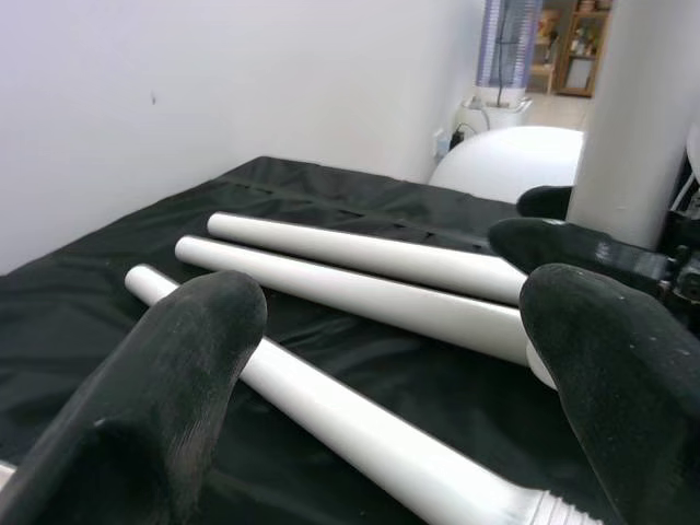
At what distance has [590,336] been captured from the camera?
7.6cm

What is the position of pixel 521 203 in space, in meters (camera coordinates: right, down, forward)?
(0.096, -0.033, 0.260)

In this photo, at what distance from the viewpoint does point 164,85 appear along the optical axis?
23.65 inches

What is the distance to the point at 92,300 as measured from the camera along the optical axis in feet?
1.34

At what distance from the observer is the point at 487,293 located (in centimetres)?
33.4

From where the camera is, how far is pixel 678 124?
15.9 cm

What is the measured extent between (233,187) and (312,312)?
32.7 cm

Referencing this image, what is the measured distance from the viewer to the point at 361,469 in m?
0.25

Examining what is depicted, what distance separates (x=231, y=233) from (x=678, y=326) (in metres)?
0.44

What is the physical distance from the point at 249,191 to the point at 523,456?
0.48m

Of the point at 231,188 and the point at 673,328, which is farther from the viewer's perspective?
the point at 231,188

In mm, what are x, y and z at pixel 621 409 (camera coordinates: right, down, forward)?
(41, 23, 69)

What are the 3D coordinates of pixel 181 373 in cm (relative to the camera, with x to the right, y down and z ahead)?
(-2.6, 1.6, 6.5)

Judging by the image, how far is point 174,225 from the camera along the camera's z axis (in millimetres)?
536

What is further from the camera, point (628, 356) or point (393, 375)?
point (393, 375)

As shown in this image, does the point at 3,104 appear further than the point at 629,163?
Yes

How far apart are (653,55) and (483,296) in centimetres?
20.6

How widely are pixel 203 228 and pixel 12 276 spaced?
19.3 cm

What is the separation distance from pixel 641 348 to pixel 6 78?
57.8 centimetres

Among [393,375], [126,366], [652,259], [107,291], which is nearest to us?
[126,366]

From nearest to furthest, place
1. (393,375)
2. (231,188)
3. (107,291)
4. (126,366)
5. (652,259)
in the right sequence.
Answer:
(126,366) < (652,259) < (393,375) < (107,291) < (231,188)

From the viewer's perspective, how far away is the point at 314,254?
0.41m

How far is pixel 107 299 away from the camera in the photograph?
16.09 inches
